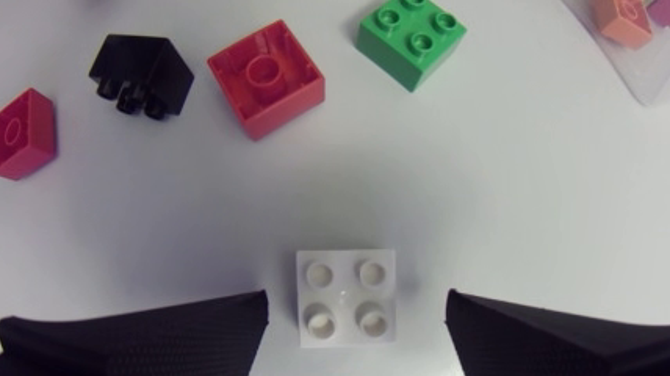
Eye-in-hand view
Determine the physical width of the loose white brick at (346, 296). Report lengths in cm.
3.1 cm
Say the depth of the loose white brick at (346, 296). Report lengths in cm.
10.9 cm
